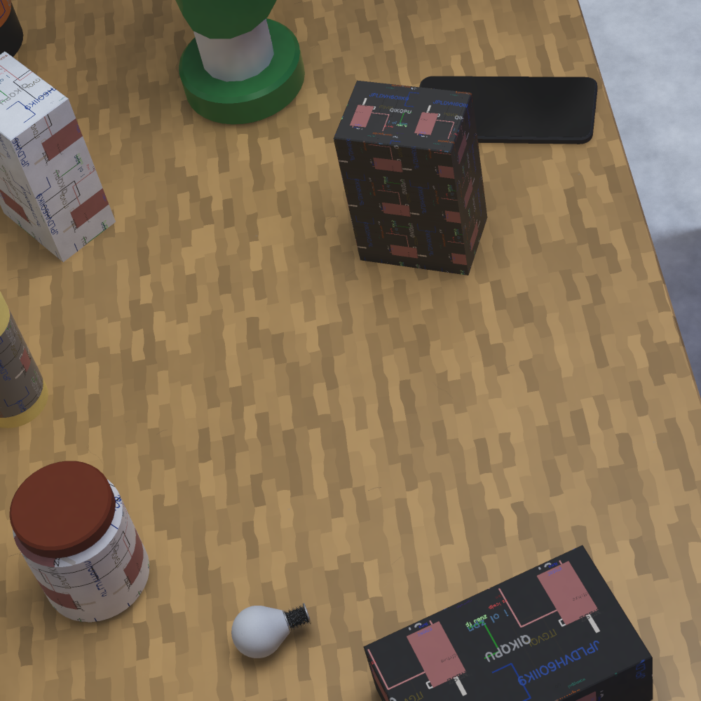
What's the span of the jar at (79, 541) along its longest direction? Roughly 0.13 m
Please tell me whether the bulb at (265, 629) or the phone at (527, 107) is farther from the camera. The phone
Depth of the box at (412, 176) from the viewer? Roughly 1.36 m
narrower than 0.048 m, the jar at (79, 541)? No
